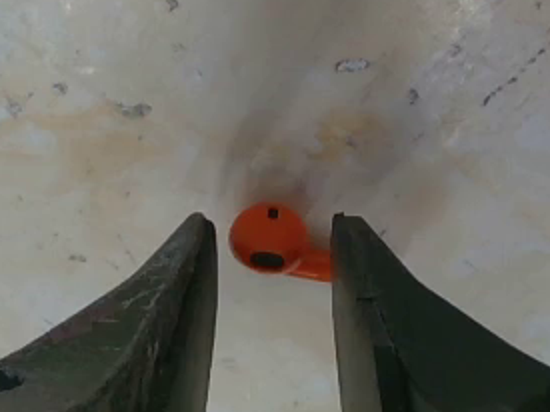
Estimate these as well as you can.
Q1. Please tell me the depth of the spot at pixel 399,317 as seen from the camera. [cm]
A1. 9.5 cm

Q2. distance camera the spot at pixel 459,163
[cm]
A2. 15.3 cm

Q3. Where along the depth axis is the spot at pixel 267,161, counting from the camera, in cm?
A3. 15.5 cm

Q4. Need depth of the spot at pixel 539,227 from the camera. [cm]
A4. 16.0 cm

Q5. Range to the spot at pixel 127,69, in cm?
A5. 14.7 cm

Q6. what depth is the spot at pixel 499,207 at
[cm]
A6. 15.8 cm

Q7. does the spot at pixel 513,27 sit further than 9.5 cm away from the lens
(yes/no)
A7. Yes

